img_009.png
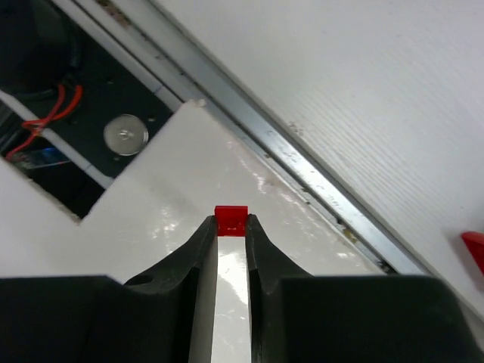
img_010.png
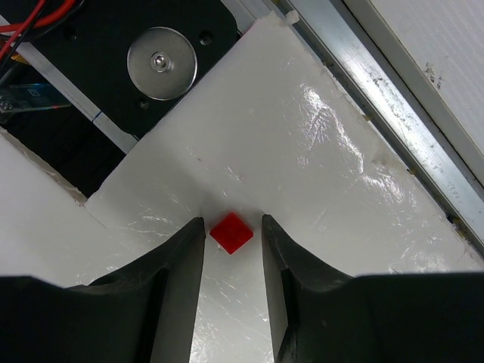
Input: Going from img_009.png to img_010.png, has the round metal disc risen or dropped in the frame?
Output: Risen.
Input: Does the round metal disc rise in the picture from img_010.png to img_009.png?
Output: No.
